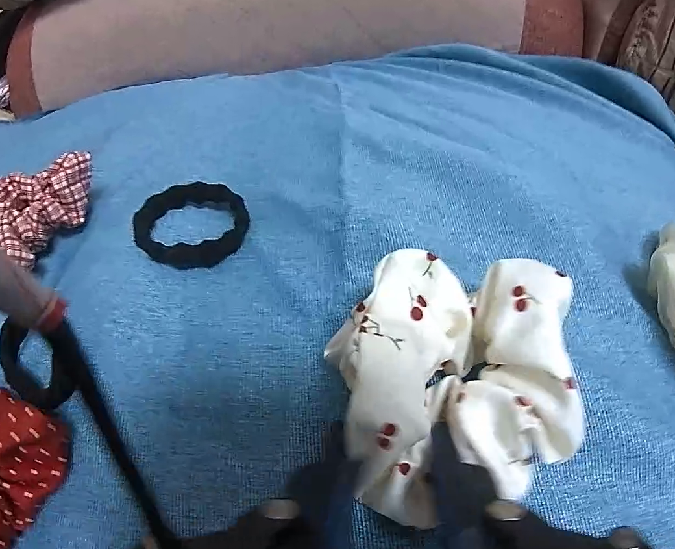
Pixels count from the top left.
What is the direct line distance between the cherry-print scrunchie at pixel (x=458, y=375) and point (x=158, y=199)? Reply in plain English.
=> About 17.2 centimetres.
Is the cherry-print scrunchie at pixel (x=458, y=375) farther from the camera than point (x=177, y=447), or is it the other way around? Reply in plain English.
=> point (x=177, y=447)
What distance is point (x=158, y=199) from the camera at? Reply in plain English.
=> It's roughly 19.4 centimetres from the lens.
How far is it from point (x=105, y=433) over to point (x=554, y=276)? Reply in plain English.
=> approx 16.3 centimetres
